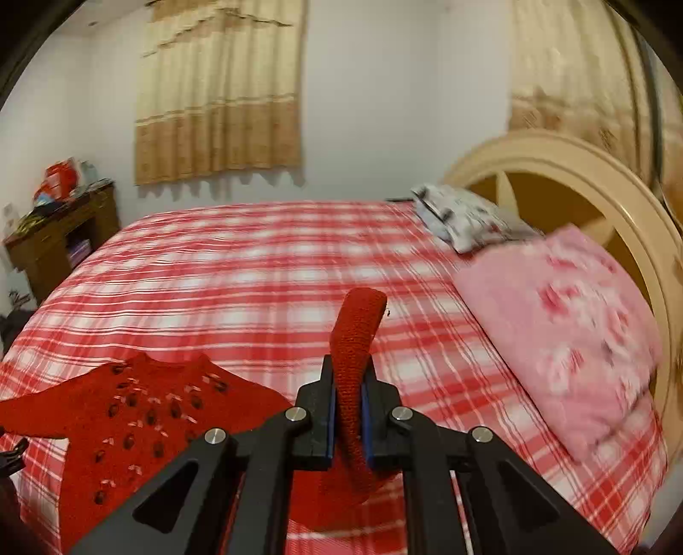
(1) I want to know how far the spot at pixel (x=272, y=210) is from the camera.
Solution: Roughly 116.1 cm.
(2) which one closer to camera, the spot at pixel (x=303, y=265) or the spot at pixel (x=241, y=122)?
Solution: The spot at pixel (x=303, y=265).
(3) Which of these is closer to the viewer: the spot at pixel (x=500, y=343) or the spot at pixel (x=276, y=165)?
Solution: The spot at pixel (x=500, y=343).
(4) Compute the norm of the vector from the spot at pixel (x=303, y=265) to the spot at pixel (x=276, y=165).
Solution: Roughly 149.0 cm.
(5) Depth reading at the spot at pixel (x=130, y=302)?
Solution: Roughly 53.1 cm.
(6) From the camera, how far is the spot at pixel (x=495, y=115)?
Solution: Roughly 91.6 cm.
